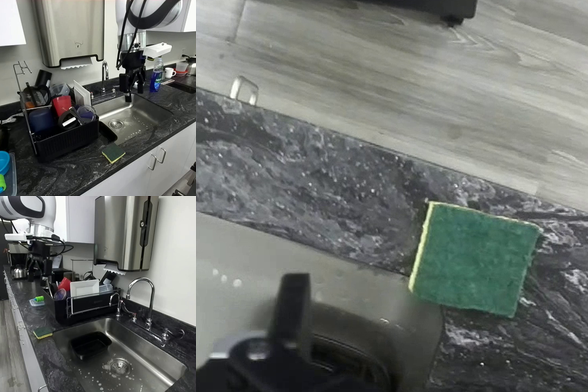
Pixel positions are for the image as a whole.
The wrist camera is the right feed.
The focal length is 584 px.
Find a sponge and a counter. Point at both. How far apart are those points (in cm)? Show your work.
Sponge: at (472, 258), depth ≈ 41.8 cm
Counter: at (287, 176), depth ≈ 41.9 cm
Difference in the image plane ≈ 14.5 cm
Depth difference = 41.9 − 41.8 = 0.1 cm
Distance = √(difference in the image plane² + depth difference²) = √(14.5² + 0.1²) = 14.5 cm
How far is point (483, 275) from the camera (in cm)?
42.0
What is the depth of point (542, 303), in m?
0.442
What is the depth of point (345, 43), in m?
1.317
